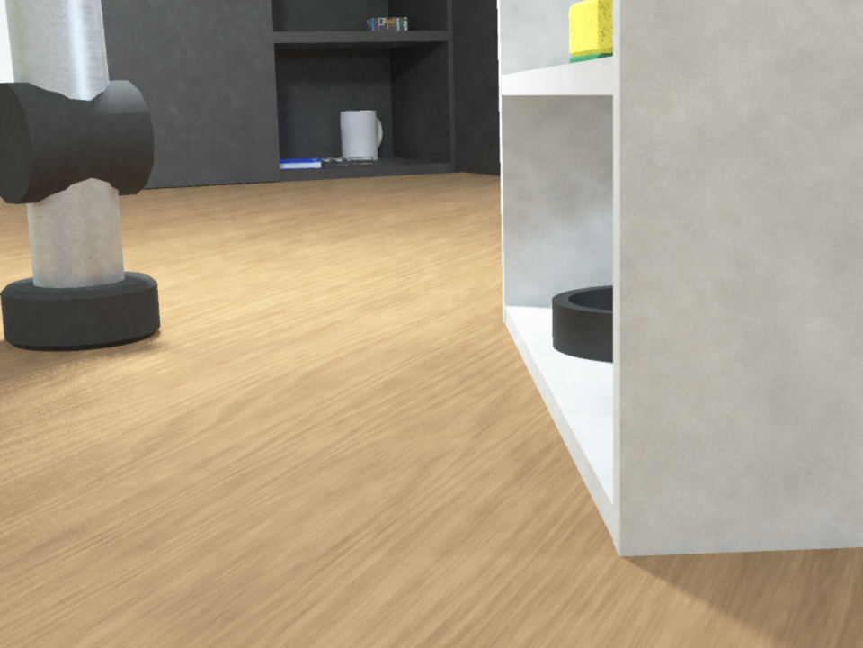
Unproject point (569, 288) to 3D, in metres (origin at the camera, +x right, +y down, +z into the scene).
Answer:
(0.085, -0.022, 0.757)

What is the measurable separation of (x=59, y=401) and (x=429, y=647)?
13.04 inches

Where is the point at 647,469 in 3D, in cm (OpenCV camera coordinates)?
(6.6, 4.4, 37.3)

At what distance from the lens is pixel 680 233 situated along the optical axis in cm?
36.1

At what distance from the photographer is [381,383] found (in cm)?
61.3

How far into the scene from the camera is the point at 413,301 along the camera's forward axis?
85.5cm

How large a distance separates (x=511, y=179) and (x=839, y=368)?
0.395 metres

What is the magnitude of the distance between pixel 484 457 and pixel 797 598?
6.48 inches

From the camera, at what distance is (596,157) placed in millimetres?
743

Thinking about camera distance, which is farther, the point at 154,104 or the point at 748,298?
the point at 154,104

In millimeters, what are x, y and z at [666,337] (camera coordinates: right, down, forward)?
(70, 4, 366)

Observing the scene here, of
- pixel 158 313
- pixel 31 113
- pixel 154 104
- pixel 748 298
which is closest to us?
pixel 748 298

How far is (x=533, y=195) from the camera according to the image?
74.6 cm

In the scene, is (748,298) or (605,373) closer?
(748,298)

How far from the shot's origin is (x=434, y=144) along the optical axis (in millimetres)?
2266

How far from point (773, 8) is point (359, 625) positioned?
208 mm

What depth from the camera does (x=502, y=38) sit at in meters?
0.729

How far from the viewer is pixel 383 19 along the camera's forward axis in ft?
7.212

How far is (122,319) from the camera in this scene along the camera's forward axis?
722mm

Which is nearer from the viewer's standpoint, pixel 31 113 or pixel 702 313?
pixel 702 313

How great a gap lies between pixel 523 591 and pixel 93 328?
429 millimetres

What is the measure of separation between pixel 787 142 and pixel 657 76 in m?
0.043

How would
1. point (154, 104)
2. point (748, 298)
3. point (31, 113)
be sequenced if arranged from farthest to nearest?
point (154, 104)
point (31, 113)
point (748, 298)
